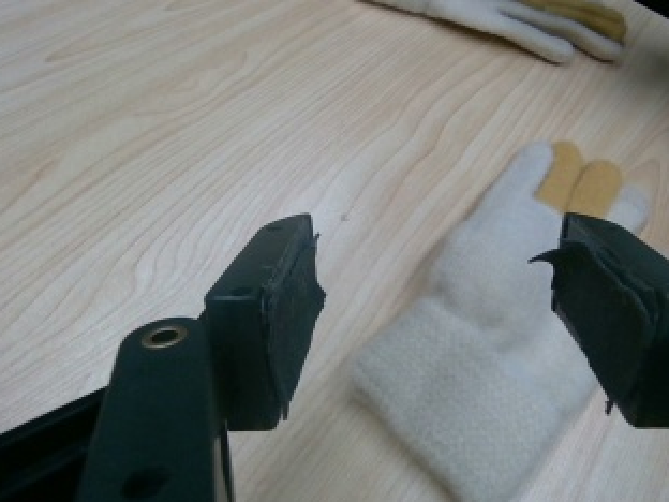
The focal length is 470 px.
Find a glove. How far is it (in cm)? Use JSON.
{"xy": [472, 376], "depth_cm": 18.5}
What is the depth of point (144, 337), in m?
0.07
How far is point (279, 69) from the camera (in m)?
0.28
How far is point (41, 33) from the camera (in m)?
0.26
